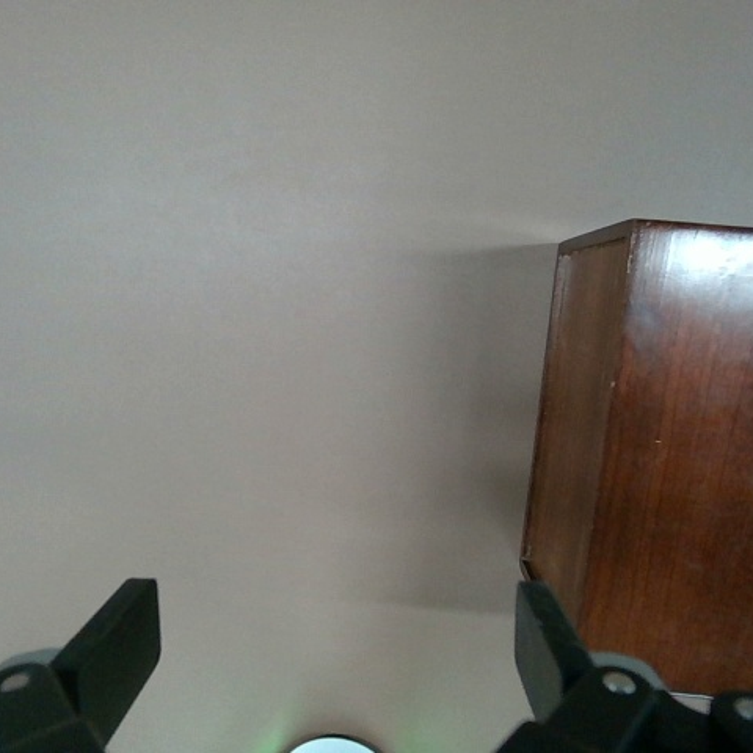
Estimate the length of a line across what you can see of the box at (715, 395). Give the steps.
Actual size ≈ 33.8 cm
Edges: (691, 690), (729, 227)
Size in the image = √((729 − 691)² + (690 − 227)²) = 465 px
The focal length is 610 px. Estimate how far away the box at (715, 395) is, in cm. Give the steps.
Depth = focal length × actual size ÷ size in the image = 610 × 33.8 ÷ 465 = 44.3 cm
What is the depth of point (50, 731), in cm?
8.9
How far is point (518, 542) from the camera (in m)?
0.664
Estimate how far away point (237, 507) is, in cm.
67.7
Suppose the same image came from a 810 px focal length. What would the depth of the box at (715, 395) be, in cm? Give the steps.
Depth = focal length × actual size ÷ size in the image = 810 × 33.8 ÷ 465 = 58.9 cm
